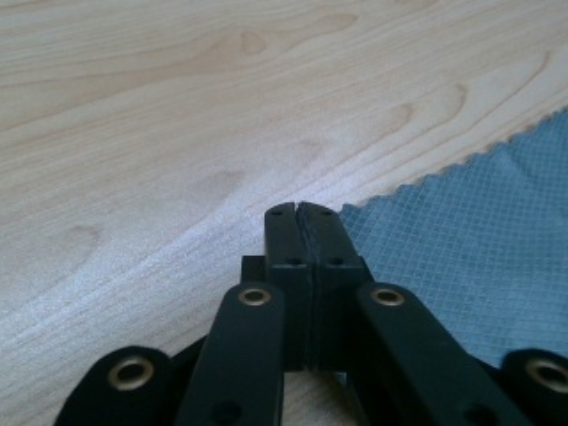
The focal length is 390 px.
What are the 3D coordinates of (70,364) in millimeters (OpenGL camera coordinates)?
(-58, -41, -99)

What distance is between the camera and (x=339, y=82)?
0.554ft

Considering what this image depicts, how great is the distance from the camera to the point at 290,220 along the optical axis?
0.320 feet

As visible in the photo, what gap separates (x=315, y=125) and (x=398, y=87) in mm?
48

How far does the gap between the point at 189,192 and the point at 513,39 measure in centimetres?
19.1

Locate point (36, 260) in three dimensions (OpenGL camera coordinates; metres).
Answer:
(-0.074, -0.014, -0.110)

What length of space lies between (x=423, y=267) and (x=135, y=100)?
0.384 feet

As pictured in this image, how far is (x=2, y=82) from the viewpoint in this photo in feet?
0.443

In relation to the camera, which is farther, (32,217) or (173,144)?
(173,144)

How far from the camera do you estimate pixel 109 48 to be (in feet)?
0.500

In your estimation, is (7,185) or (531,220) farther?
(531,220)

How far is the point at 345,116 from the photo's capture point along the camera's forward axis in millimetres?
160

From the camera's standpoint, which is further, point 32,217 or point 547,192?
point 547,192

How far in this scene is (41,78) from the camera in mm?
139

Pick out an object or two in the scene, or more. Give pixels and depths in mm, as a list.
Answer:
- cloth (522,240): 146 mm

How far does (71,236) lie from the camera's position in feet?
0.377

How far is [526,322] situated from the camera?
0.112 m

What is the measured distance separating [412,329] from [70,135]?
4.95 inches
